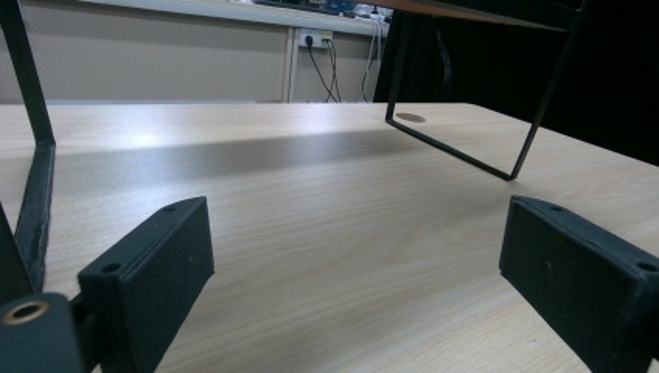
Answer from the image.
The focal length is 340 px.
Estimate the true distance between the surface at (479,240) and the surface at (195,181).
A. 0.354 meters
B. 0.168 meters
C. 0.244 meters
C

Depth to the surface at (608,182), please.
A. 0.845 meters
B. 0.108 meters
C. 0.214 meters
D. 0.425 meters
D

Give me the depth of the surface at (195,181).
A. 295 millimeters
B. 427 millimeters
A

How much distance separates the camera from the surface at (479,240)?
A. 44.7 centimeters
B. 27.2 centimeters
B

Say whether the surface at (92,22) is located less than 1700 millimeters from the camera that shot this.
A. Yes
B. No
A

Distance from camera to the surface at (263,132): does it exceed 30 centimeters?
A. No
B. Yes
B

